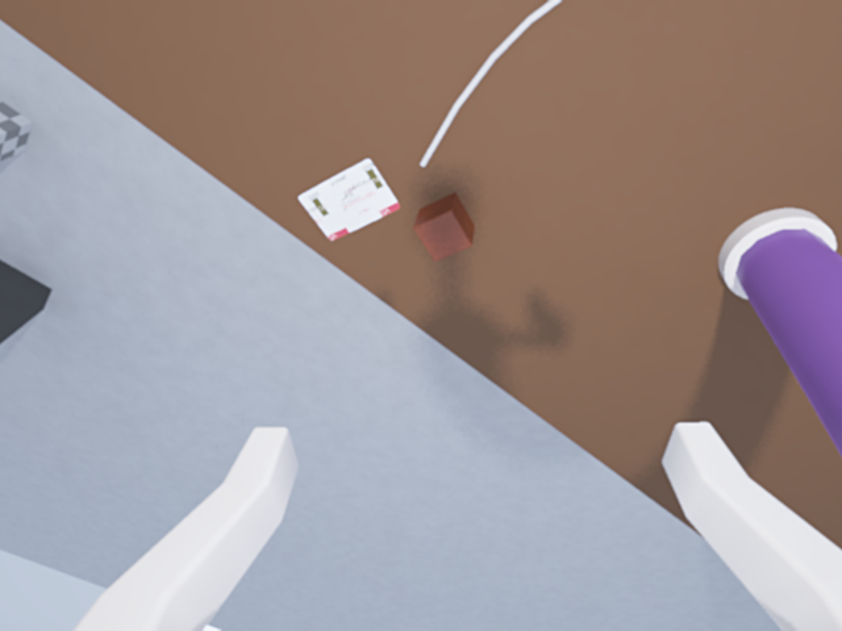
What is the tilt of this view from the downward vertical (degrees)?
40
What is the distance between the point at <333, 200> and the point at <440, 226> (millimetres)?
116
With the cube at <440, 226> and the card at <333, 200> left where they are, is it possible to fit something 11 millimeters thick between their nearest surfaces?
Yes.
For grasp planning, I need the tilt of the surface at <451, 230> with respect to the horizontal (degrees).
1
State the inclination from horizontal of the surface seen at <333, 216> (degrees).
0
